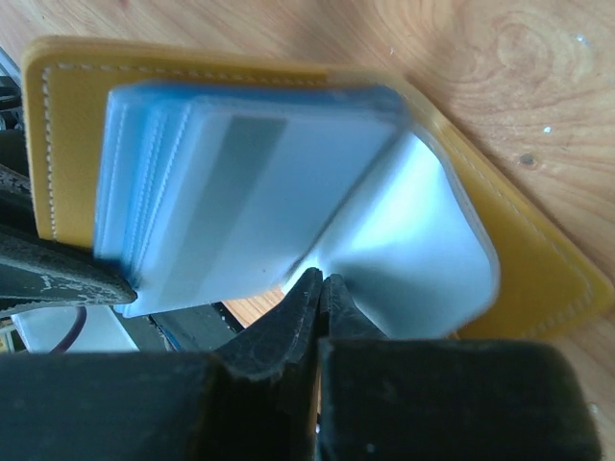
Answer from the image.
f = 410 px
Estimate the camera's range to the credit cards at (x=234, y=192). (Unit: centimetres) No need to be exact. 11 cm.
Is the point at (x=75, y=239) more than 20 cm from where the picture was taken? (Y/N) N.
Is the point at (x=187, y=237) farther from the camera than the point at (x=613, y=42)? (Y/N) Y.
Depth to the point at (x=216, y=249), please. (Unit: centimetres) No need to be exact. 13 cm.
